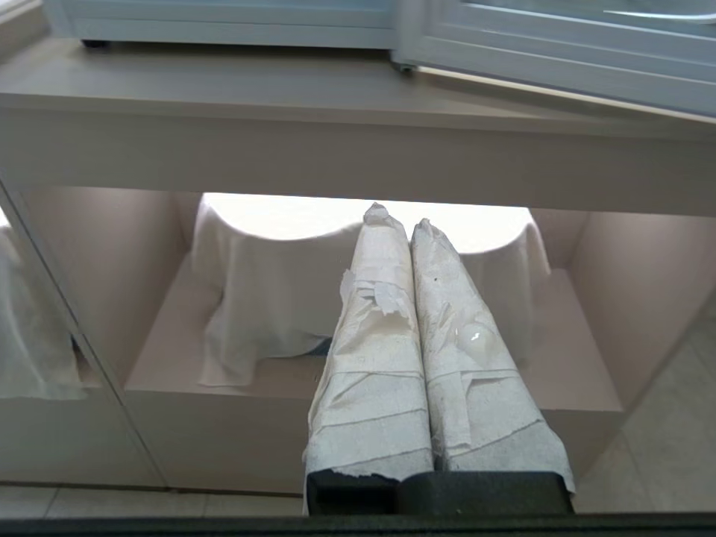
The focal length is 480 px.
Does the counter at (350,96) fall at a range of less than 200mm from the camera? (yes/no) no
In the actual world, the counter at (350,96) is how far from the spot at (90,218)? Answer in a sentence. The estimated distance from the spot at (90,218) to the counter at (350,96) is 433mm.
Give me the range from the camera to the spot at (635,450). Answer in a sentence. The distance between the lens and the spot at (635,450) is 1184mm.
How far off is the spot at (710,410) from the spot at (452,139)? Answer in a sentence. The 3D distance between the spot at (452,139) and the spot at (710,410) comes to 1284mm.
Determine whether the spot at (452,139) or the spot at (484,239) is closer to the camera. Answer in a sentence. Checking the spot at (452,139) against the spot at (484,239), the one with less depth is the spot at (452,139).
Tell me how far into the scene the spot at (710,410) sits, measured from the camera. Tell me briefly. From the lens, the spot at (710,410) is about 1270mm away.
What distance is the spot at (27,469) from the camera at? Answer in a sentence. In camera coordinates, the spot at (27,469) has a depth of 997mm.
